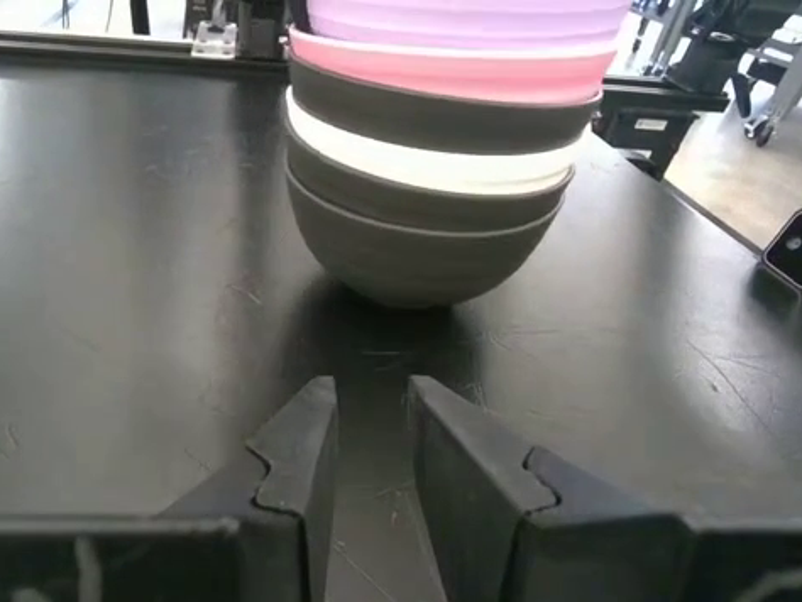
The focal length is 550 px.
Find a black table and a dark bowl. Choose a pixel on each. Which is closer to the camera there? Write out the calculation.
Black table: pixel (32, 254), depth ≈ 32.9 cm
Dark bowl: pixel (408, 254), depth ≈ 24.6 cm
Depths: 24.6 < 32.9
Closer: dark bowl
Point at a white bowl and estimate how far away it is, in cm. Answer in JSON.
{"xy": [422, 164], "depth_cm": 22.2}
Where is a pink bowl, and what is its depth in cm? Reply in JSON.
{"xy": [454, 71], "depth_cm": 20.1}
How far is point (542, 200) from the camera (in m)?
0.238
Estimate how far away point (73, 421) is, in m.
0.234
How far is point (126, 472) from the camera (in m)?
0.216
